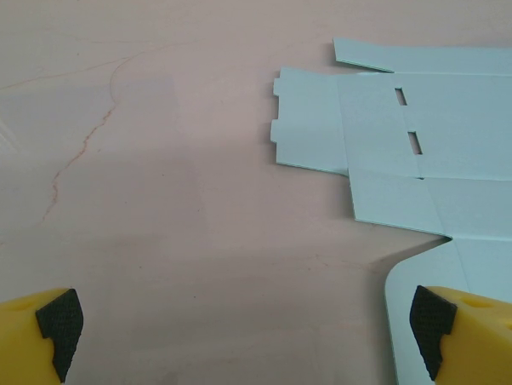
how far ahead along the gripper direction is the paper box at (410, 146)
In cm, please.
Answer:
Still 12.7 centimetres.
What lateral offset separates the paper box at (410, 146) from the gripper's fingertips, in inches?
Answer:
From here, 4.1 inches to the right.
